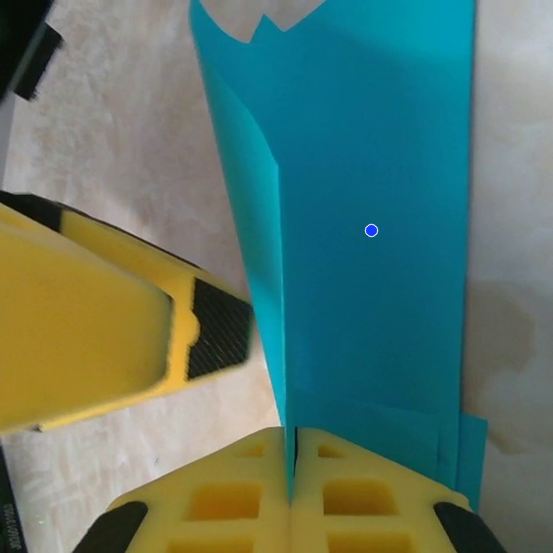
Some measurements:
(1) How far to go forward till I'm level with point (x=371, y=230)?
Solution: 2.8 centimetres
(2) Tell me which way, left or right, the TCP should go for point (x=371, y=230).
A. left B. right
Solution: B.
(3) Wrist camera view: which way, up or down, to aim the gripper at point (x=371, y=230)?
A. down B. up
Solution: B.
